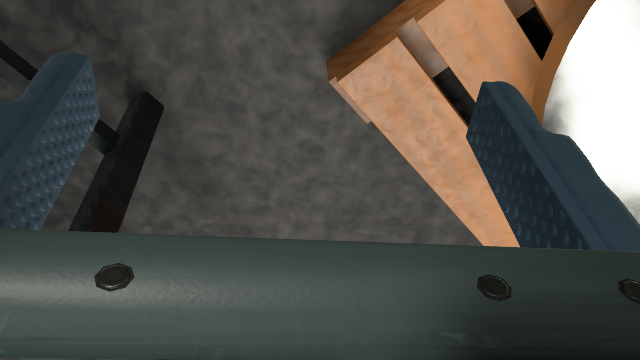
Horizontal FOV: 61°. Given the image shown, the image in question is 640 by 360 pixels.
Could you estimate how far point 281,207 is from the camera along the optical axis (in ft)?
4.569

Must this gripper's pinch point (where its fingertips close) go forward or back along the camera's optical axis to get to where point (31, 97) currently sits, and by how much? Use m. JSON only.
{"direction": "back", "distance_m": 0.034}

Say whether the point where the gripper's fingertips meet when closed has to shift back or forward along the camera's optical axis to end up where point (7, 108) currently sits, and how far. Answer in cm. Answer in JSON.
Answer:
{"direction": "back", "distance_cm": 4.0}

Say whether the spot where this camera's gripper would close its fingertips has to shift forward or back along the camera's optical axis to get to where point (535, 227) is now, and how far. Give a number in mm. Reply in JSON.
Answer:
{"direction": "back", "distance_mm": 36}

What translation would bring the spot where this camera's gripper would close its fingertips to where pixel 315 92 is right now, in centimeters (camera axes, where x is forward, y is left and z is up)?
(104.0, 0.1, 16.8)

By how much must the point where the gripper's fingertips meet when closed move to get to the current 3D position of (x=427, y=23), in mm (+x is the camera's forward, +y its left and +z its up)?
(809, -199, 253)

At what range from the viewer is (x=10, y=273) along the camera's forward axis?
6.9cm

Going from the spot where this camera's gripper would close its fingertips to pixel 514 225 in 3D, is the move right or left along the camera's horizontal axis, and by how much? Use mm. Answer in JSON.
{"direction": "right", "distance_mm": 56}

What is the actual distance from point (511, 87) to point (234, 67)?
3.440 ft

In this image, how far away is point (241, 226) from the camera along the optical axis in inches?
56.09

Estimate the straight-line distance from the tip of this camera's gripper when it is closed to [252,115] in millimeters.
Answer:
1083

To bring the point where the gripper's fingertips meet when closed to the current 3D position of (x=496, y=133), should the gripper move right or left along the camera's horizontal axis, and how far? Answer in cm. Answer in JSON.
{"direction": "right", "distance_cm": 5.6}

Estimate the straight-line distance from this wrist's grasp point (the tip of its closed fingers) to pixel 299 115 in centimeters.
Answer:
108.0

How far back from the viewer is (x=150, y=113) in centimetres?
114.3

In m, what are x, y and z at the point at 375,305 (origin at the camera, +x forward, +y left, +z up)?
(0.070, -0.007, -0.016)

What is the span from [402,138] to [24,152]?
1.031 meters

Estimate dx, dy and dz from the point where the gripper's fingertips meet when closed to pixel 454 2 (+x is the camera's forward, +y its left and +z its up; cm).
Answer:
(78.9, -24.2, 28.4)

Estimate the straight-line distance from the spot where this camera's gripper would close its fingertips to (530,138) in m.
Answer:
0.067

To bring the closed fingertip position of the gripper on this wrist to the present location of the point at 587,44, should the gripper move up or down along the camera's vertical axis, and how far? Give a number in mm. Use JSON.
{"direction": "up", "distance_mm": 189}

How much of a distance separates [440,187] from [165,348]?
1167 mm
